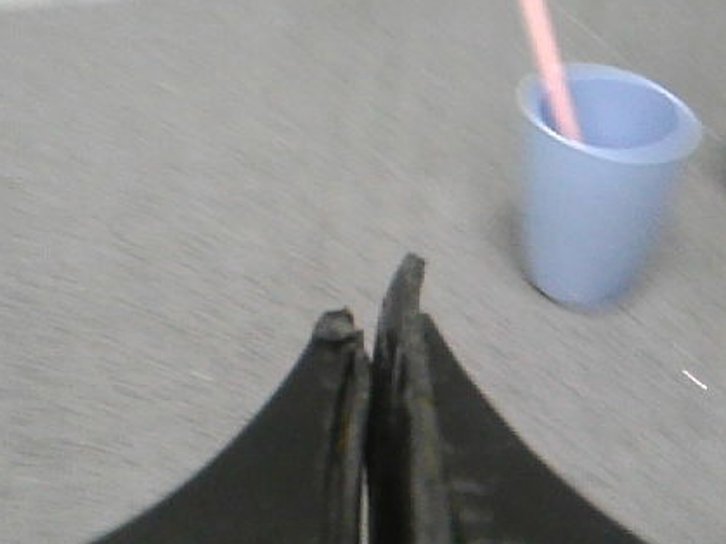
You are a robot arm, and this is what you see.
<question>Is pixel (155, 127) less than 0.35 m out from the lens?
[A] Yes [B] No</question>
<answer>B</answer>
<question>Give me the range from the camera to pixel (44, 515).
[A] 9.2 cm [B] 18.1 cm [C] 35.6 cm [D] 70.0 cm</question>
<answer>C</answer>
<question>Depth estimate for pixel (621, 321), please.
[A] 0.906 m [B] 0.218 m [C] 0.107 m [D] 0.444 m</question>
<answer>D</answer>
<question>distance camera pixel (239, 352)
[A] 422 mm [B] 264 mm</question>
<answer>A</answer>
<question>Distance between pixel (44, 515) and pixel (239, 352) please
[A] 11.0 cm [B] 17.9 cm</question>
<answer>A</answer>
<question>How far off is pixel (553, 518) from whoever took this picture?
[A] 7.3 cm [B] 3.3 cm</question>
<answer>A</answer>
